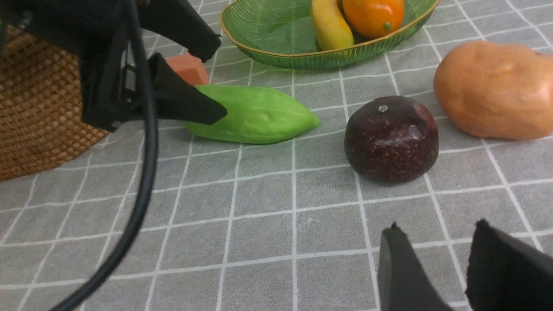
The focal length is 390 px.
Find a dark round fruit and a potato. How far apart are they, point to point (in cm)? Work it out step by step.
Dark round fruit: at (391, 138), depth: about 25.3 cm
Potato: at (493, 88), depth: about 26.2 cm
Offset across the image: about 7.8 cm
Depth offset = 26.2 - 25.3 = 0.9 cm
Total distance = sqrt(offset across the image^2 + depth offset^2) = sqrt(7.8^2 + 0.9^2) = 7.9 cm
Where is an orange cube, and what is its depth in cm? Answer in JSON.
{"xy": [188, 69], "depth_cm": 40.2}
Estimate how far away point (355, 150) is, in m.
0.268
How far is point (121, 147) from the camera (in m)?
0.385
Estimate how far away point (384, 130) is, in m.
0.255
